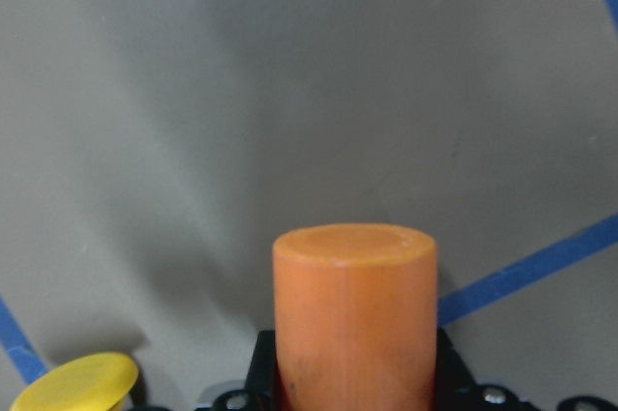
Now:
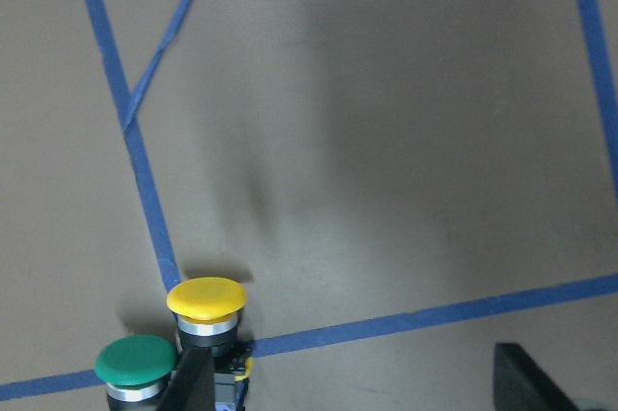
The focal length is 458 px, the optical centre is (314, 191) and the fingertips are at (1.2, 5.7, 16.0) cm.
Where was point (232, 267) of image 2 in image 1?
[115, 334]
